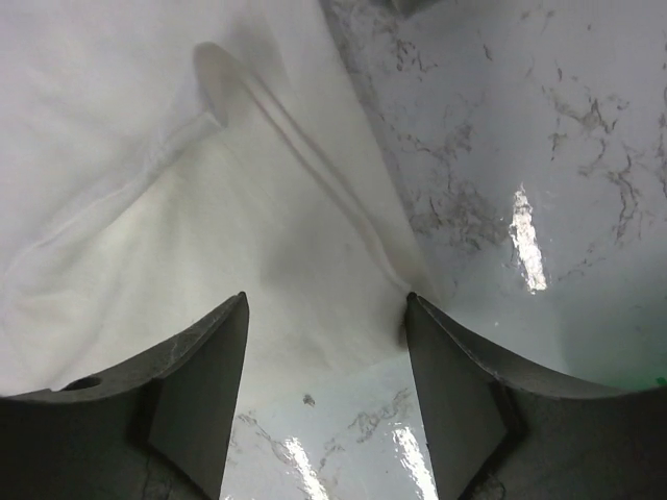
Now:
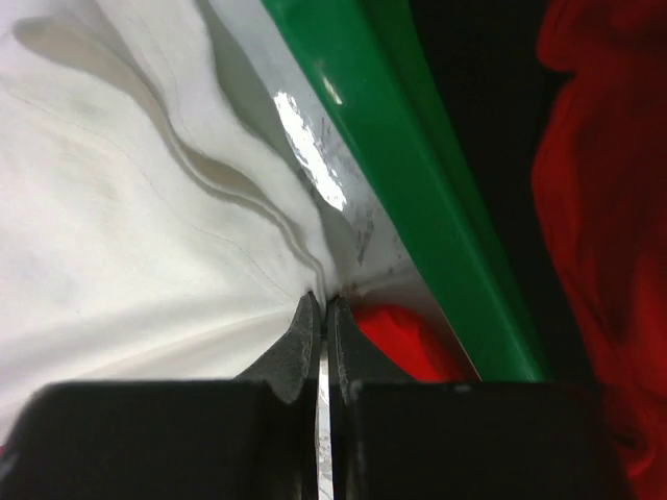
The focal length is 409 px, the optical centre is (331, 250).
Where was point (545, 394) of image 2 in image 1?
on the gripper
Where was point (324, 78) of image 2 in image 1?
moved
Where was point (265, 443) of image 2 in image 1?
on the gripper
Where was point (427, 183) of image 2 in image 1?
moved
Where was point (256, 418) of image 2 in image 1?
on the gripper
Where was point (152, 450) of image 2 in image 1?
on the gripper
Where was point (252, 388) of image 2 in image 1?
on the gripper
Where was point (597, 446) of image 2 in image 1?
on the gripper
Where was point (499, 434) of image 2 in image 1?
on the gripper
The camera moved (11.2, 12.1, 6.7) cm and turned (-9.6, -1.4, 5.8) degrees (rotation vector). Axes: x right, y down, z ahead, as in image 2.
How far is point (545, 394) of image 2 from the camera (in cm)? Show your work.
In image 1: it moves with the camera, so can't triangulate
Estimated depth ≈ 3.4 cm
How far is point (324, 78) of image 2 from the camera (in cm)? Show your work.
In image 1: it moved, so can't triangulate
Estimated depth ≈ 7.8 cm
